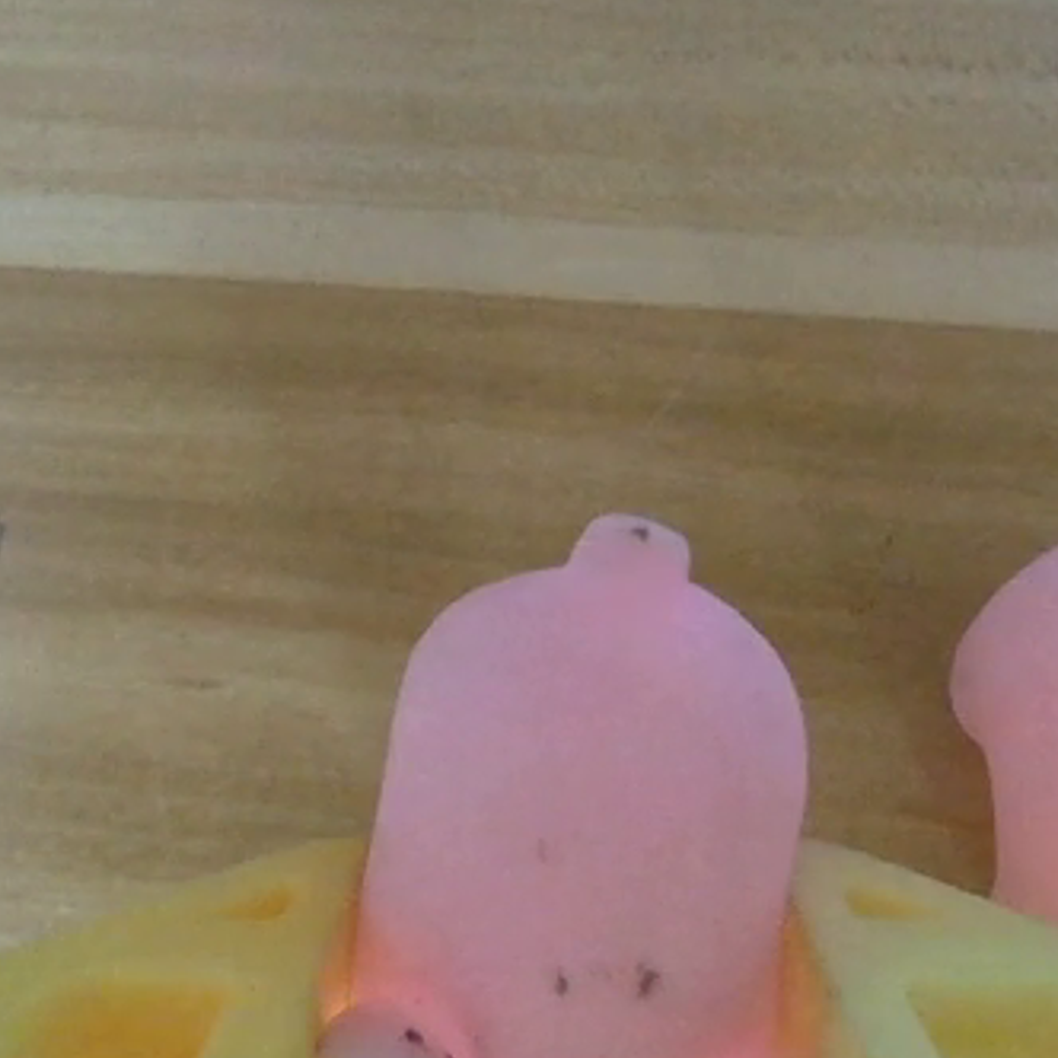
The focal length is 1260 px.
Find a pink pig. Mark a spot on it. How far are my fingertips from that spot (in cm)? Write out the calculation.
Where the fingertips would meet: at (572, 903), depth ~ 9.4 cm
Pink pig: at (549, 1043), depth ~ 7.4 cm
Forward = object depth - fingertip depth = 7.4 - 9.4 = -2.0 cm
Right of the fingertips ~ -0.2 cm
Down from the fingertips ~ 0.1 cm
Distance = sqrt(forward**2 + right**2 + down**2) = sqrt((-2.0)**2 + (-0.2)**2 + 0.1**2) = 2.0 cm
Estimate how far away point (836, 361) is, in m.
0.125
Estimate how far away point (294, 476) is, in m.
0.122
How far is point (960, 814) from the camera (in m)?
0.105
